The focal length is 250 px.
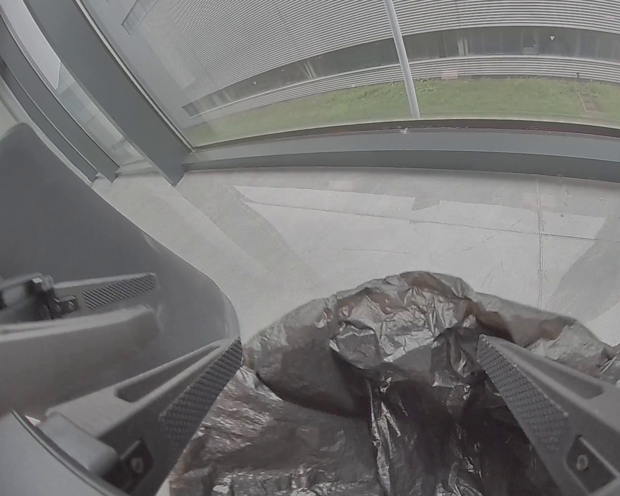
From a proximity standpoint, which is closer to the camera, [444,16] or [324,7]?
[444,16]

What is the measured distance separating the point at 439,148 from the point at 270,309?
41.4cm

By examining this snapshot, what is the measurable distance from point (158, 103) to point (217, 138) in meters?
0.289

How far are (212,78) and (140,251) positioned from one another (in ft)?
1.737

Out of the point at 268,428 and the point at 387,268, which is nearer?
the point at 268,428

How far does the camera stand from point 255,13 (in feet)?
1.218

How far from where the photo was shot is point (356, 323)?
107 millimetres

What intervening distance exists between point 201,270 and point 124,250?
31.5 centimetres

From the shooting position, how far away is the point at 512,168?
32.8cm

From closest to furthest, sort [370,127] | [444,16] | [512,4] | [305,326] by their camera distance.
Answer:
1. [305,326]
2. [512,4]
3. [444,16]
4. [370,127]

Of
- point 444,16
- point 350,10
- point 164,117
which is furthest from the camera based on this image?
point 164,117

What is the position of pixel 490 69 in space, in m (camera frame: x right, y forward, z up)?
(0.284, 0.275, 0.286)

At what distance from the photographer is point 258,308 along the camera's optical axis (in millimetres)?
457

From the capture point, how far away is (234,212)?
0.658 meters

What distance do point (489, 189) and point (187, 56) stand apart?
79.4 cm

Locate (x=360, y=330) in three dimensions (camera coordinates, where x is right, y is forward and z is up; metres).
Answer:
(0.021, 0.105, -0.036)

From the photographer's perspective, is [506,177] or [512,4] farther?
[506,177]

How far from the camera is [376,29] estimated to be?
31.5 centimetres

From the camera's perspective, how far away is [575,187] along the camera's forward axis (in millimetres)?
262

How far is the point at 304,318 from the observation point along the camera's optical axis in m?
0.119

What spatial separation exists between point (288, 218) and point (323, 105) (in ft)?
0.884

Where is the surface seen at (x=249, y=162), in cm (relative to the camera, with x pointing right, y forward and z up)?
(-18.3, 71.7, 24.6)

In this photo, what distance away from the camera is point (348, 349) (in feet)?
0.351
